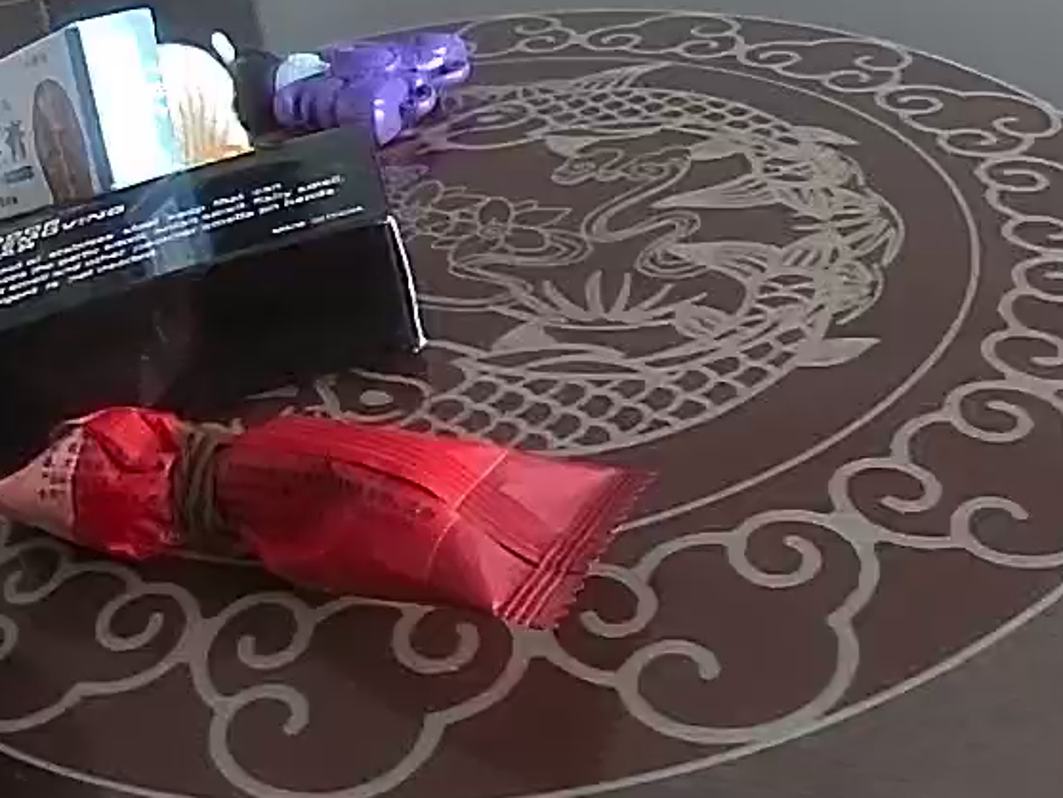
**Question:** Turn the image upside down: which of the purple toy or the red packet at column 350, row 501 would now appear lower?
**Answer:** the purple toy

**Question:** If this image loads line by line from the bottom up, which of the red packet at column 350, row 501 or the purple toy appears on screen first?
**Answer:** the red packet

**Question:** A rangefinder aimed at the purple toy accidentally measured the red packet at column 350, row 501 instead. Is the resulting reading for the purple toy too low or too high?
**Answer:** too low

